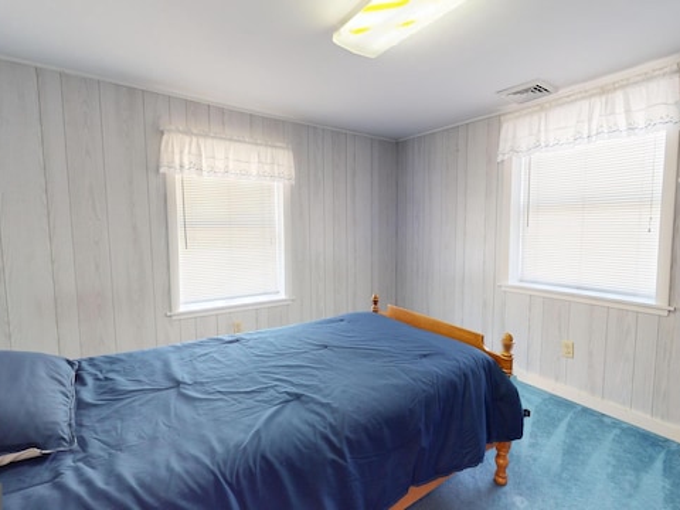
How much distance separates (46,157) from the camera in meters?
2.40

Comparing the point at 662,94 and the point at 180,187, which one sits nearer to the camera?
the point at 662,94

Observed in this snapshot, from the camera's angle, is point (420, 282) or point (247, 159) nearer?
point (247, 159)

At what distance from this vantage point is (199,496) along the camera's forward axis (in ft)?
3.04

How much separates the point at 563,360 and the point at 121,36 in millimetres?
3532

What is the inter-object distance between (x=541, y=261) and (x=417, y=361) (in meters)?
1.79

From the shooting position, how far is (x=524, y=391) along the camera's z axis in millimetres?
2604

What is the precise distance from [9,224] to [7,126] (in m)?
0.59

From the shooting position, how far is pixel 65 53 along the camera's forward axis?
2.16 meters

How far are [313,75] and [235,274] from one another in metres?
1.76

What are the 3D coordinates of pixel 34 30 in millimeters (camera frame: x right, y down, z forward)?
(-1555, -1158, 1944)

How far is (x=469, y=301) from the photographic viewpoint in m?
3.19

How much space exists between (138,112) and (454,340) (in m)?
2.66

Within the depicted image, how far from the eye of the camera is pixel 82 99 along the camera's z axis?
2463 millimetres

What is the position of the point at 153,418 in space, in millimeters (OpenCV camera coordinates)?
(-619, 553, 1234)

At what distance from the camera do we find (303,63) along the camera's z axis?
215 centimetres

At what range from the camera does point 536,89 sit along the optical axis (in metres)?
2.30

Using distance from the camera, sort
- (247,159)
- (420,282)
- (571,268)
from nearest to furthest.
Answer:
1. (571,268)
2. (247,159)
3. (420,282)

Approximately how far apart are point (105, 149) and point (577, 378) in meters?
3.77

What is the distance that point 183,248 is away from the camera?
2.90 meters

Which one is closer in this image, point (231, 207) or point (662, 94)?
point (662, 94)

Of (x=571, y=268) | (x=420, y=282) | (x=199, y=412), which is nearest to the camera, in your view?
(x=199, y=412)

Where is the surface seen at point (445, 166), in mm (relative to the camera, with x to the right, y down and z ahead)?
(1068, -881, 3339)
